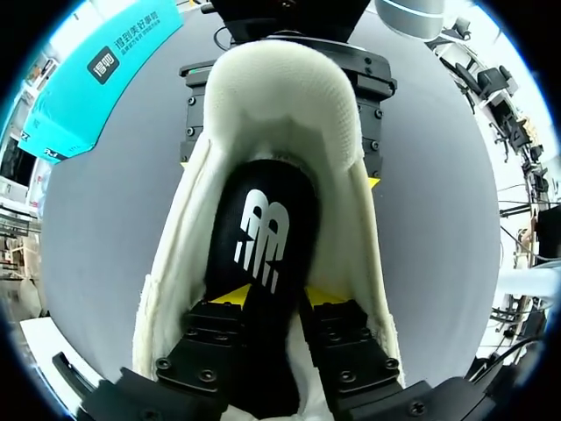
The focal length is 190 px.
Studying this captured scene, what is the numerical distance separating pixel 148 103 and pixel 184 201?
231 millimetres

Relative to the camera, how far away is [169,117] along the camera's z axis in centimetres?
16.4

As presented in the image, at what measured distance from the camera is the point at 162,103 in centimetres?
16.8

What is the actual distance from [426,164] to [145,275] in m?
0.317

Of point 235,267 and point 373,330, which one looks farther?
point 235,267

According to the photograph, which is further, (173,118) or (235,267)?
(173,118)

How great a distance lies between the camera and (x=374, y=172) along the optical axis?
0.299 feet

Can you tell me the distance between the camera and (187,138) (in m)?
0.097

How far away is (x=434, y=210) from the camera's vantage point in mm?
145

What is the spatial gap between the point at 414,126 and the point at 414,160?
5.3 cm

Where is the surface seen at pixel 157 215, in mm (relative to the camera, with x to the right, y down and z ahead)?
(-113, 0, 146)

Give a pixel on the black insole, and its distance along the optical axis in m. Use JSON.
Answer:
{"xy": [263, 229], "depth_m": 0.102}

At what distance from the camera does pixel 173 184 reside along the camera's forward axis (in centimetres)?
15.1

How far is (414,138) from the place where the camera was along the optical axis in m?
0.158

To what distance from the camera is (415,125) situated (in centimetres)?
16.2

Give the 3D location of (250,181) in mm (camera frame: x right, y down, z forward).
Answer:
(-16, -19, 102)

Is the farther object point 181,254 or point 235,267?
point 235,267
